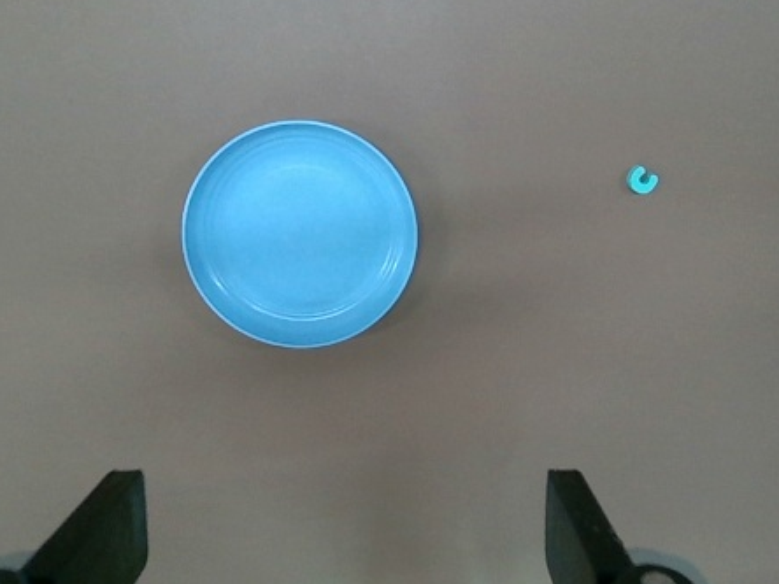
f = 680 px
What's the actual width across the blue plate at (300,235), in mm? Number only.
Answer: 202
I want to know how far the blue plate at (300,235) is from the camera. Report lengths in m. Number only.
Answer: 0.598
